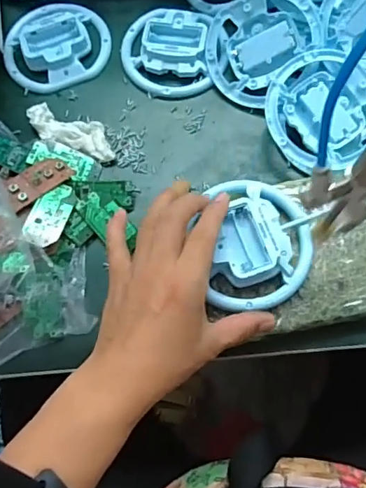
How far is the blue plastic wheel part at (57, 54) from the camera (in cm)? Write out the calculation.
Edge pixels: (3, 49), (111, 48)
Physical size ≈ 10.6 cm
Apparent size = √((111 - 3)² + (49 - 48)²) = 108 px
Focal length ≈ 490 px
Depth = focal length × physical size / apparent size = 490 × 10.6 / 108 = 48.1 cm
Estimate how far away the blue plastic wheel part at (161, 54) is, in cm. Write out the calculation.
Edge pixels: (120, 54), (206, 54)
Physical size ≈ 8.2 cm
Apparent size = 206 - 120 = 86 px
Depth = focal length × physical size / apparent size = 490 × 8.2 / 86 = 46.7 cm
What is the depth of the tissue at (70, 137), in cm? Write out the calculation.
Edge pixels: (26, 115), (112, 147)
Physical size ≈ 8.4 cm
Apparent size = √((112 - 26)² + (147 - 115)²) = 92 px
Depth = focal length × physical size / apparent size = 490 × 8.4 / 92 = 44.7 cm
